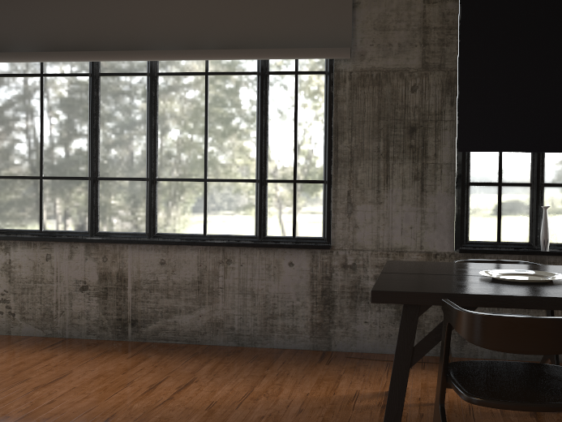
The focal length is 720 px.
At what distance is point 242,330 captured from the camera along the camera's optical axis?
6951 millimetres

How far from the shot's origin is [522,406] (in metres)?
3.26

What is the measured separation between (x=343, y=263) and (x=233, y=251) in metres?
1.06

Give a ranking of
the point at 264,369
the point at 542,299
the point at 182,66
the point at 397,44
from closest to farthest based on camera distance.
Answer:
the point at 542,299 → the point at 264,369 → the point at 397,44 → the point at 182,66

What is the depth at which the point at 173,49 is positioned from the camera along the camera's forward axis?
6936 millimetres

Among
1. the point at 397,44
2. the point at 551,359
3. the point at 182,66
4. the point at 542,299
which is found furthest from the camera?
the point at 182,66

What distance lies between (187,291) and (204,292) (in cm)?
17

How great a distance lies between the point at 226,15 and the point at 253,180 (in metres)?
1.58

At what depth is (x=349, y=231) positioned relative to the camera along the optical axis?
671 centimetres

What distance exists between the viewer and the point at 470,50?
21.2 feet

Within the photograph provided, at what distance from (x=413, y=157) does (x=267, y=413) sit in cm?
281

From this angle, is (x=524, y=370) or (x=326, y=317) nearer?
(x=524, y=370)

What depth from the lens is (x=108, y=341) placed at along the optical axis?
7.18m

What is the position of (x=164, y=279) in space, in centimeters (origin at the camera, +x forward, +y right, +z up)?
(709, -114, -67)

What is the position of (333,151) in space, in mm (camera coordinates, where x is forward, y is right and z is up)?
(6717, 495, 559)

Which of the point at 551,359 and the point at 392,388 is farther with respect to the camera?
the point at 551,359

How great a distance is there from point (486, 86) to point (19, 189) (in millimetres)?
4731

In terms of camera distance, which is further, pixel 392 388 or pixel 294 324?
pixel 294 324

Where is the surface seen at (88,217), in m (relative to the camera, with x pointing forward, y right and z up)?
(7.33, -1.92, -0.06)

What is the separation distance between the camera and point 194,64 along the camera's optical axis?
707 cm

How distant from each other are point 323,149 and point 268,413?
2.78 m

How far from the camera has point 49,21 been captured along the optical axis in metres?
7.21

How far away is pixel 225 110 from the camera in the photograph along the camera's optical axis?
702 centimetres
